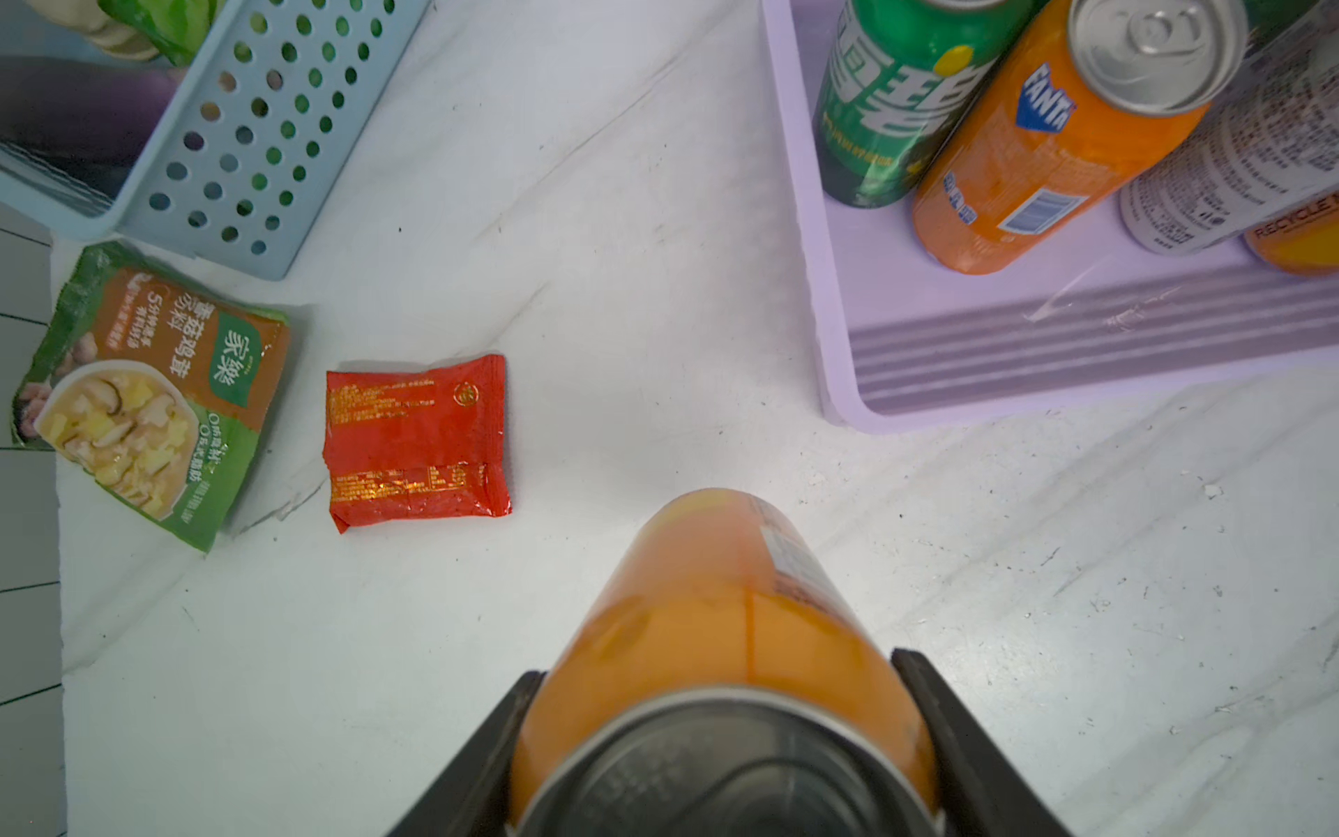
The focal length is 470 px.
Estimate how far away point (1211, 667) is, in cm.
23.6
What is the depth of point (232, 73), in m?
0.212
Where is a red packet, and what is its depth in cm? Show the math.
Pixel: (416, 443)
Endpoints: (322, 453), (505, 434)
Span in pixels = √((505 - 322)² + (453 - 434)²) = 184 px
Actual span ≈ 9.6 cm
Depth = focal length · actual span / span in pixels = 470 · 9.6 / 184 = 24.5 cm
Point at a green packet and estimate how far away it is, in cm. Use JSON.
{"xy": [153, 390], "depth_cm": 26.1}
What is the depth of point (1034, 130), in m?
0.167
